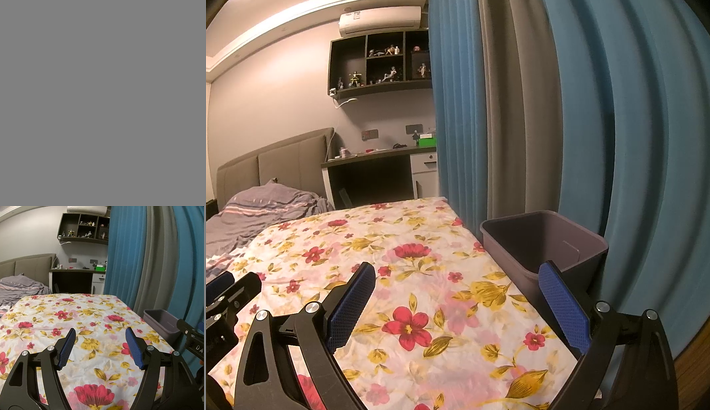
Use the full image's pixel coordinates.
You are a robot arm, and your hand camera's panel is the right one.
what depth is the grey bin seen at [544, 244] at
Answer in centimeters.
55.4

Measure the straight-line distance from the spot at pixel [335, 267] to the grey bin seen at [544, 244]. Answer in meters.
0.553

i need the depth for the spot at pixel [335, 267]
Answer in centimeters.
38.3

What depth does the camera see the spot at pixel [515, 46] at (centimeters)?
47.6

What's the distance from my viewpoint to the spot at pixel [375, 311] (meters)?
0.275

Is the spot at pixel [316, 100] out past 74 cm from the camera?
Yes.

